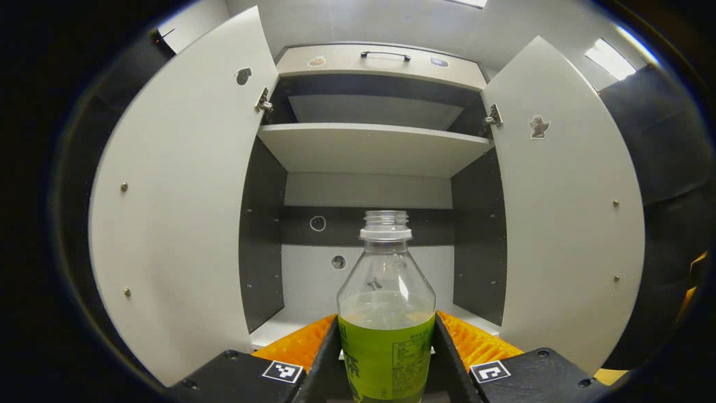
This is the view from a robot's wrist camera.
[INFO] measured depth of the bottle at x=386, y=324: 91 millimetres.
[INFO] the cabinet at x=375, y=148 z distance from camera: 452 millimetres.
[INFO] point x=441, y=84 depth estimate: 394 millimetres.
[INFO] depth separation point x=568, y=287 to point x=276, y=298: 306 millimetres.
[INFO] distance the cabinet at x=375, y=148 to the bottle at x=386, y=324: 410 millimetres.
